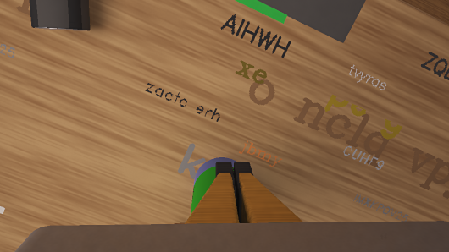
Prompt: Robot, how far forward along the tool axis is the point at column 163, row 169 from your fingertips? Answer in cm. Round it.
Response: Around 7 cm to go.

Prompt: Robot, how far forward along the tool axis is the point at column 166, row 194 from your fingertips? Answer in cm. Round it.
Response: Around 7 cm to go.

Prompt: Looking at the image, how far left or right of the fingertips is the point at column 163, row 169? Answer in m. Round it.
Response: For the point at column 163, row 169: 0.05 m left.

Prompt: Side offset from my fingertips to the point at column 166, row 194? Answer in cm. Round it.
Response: 5 cm left, roughly.

